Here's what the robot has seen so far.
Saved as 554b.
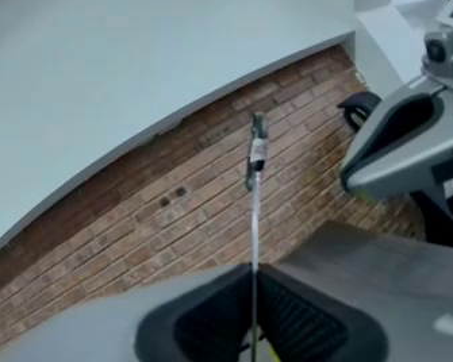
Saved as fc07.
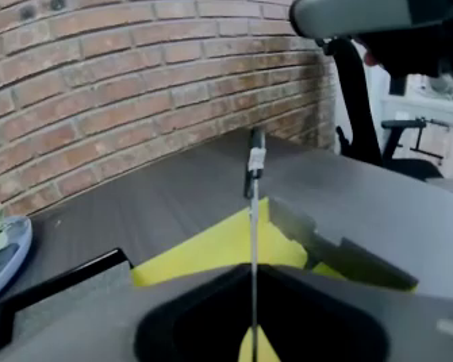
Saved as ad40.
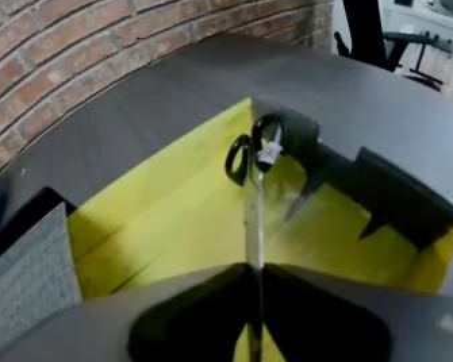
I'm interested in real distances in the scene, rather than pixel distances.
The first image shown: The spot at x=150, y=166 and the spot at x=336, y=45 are 110.6 cm apart.
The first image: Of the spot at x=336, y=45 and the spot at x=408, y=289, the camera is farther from the spot at x=336, y=45.
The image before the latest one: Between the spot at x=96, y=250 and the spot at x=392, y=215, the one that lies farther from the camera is the spot at x=96, y=250.
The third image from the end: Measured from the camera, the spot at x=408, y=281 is 32.0 cm away.
